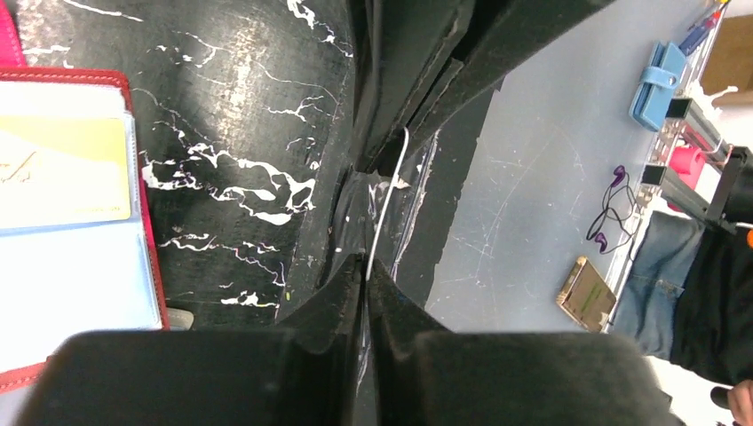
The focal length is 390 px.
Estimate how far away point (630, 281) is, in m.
0.917
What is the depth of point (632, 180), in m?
0.579
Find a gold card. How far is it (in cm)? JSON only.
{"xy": [64, 154], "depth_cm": 18.7}
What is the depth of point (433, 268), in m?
0.382
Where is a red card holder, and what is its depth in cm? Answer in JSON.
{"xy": [87, 75], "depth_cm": 19.6}
